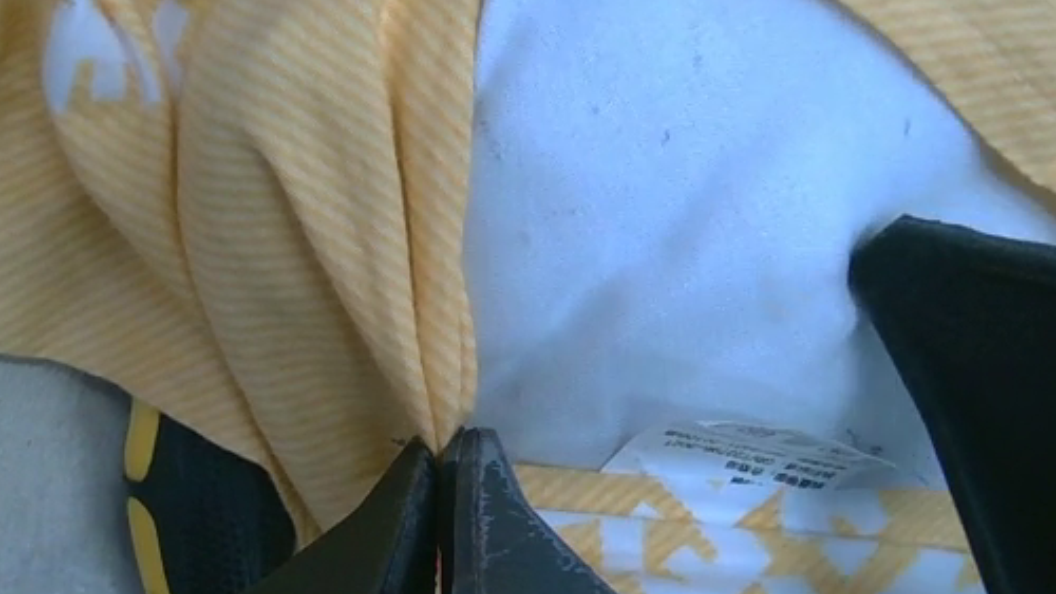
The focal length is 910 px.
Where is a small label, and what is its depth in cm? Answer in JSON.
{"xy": [717, 451], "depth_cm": 14.8}
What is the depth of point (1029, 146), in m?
0.139
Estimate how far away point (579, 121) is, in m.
0.130
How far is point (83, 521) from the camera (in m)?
0.172
